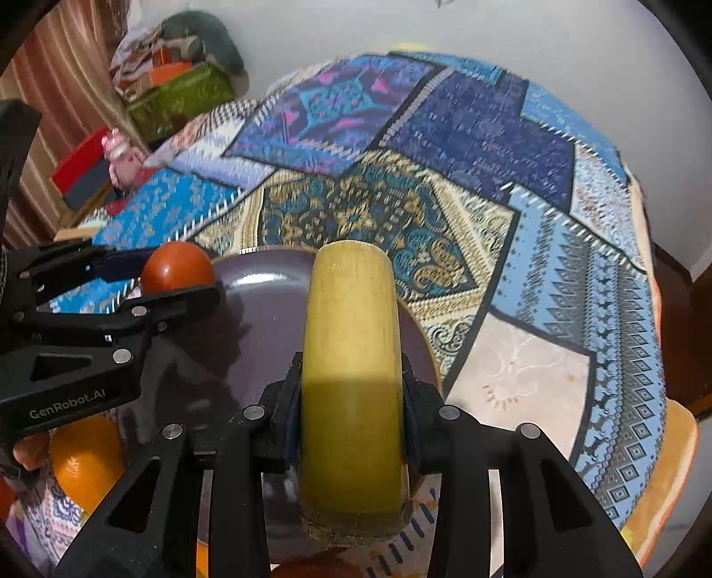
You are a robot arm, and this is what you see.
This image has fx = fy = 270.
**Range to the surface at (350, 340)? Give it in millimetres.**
~88 millimetres.

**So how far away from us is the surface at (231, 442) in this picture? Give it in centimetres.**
~6.2 centimetres.

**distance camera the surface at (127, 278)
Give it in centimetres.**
~12.4 centimetres.

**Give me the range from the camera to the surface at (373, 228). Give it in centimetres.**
~20.2 centimetres.

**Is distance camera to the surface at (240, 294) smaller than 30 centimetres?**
Yes.

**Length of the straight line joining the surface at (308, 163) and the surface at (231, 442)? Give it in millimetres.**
~261 millimetres.

